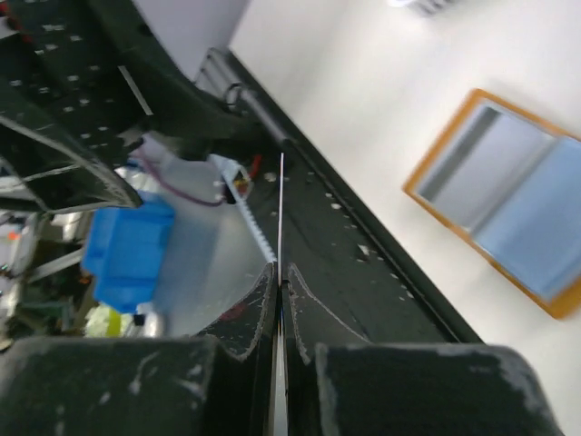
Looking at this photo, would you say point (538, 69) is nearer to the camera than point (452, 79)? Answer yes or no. yes
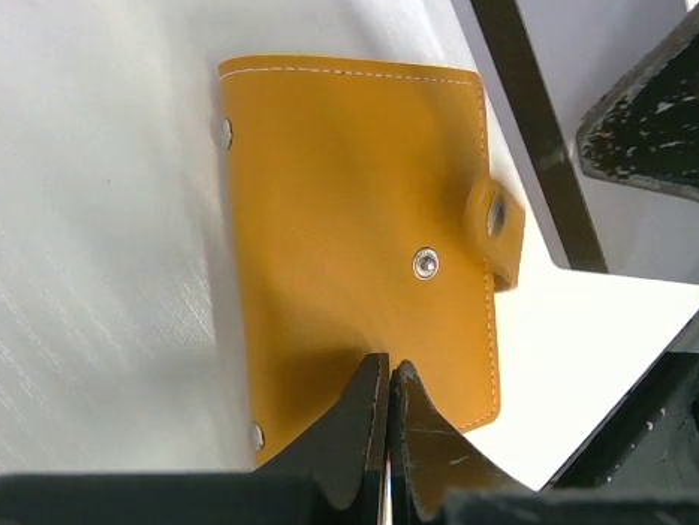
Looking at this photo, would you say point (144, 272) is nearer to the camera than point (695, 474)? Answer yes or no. yes
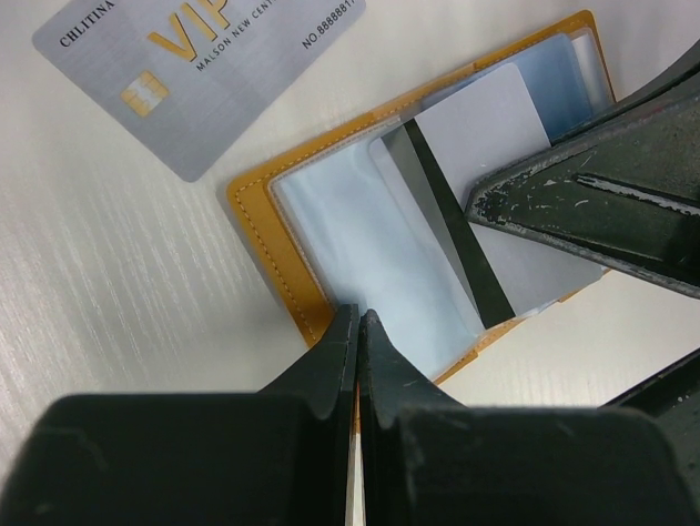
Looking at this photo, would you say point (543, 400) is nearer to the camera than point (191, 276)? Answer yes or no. no
